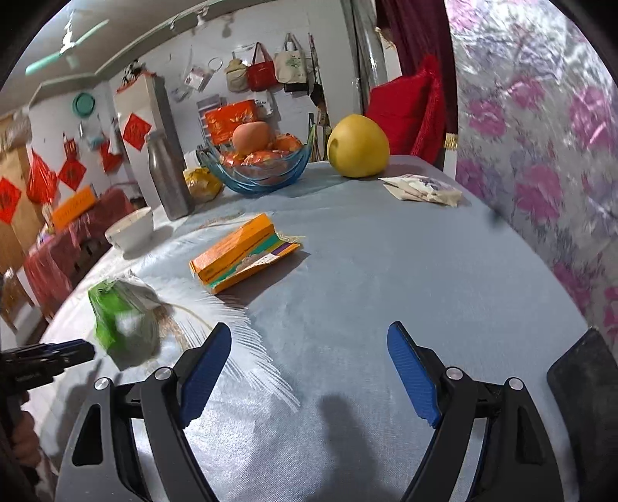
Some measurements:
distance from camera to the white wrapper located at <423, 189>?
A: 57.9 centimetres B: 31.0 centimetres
B
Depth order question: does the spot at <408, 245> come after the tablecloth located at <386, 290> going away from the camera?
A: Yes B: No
A
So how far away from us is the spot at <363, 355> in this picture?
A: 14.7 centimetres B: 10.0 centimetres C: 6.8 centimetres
A
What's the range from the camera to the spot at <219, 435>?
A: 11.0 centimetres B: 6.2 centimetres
A
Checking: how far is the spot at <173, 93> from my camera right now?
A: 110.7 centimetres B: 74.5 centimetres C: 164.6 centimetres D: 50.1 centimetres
C
